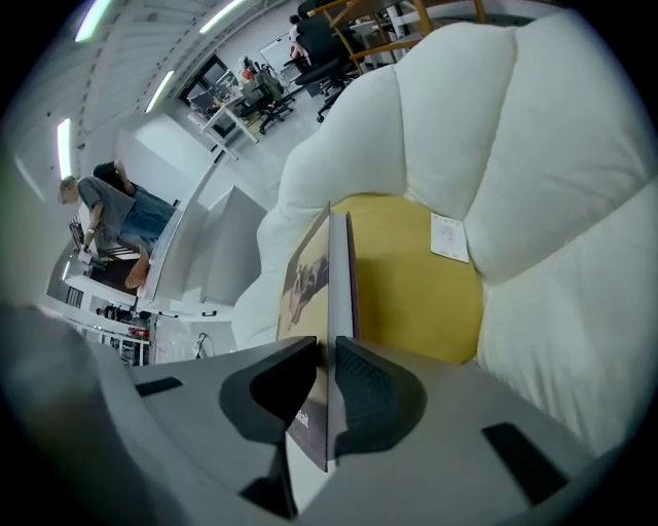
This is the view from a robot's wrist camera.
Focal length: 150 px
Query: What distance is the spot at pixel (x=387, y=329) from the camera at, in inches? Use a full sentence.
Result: The distance from the camera to the spot at pixel (x=387, y=329) is 7.7 inches.
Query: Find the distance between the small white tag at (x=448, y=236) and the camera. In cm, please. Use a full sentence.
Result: The z-distance from the camera to the small white tag at (x=448, y=236) is 21.1 centimeters.
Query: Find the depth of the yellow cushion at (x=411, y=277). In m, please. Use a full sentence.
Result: From where the picture was taken, the yellow cushion at (x=411, y=277) is about 0.207 meters away.
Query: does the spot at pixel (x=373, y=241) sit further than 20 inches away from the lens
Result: No.
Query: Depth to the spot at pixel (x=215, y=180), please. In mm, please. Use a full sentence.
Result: The camera is separated from the spot at pixel (x=215, y=180) by 2438 millimeters.
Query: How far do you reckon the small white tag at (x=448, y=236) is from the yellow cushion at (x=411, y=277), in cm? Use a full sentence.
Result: The straight-line distance between the small white tag at (x=448, y=236) and the yellow cushion at (x=411, y=277) is 9.6 centimeters.
